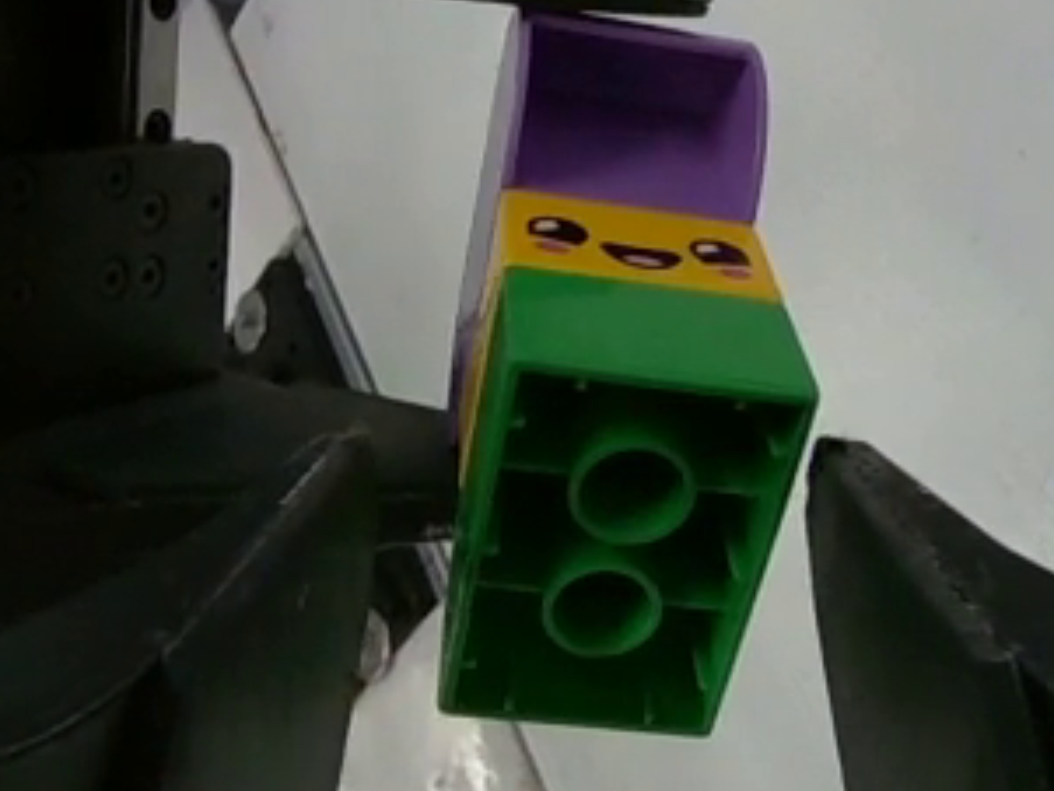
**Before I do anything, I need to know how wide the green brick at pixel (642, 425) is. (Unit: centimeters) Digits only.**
3.1

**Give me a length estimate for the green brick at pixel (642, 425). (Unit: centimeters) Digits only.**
4.9

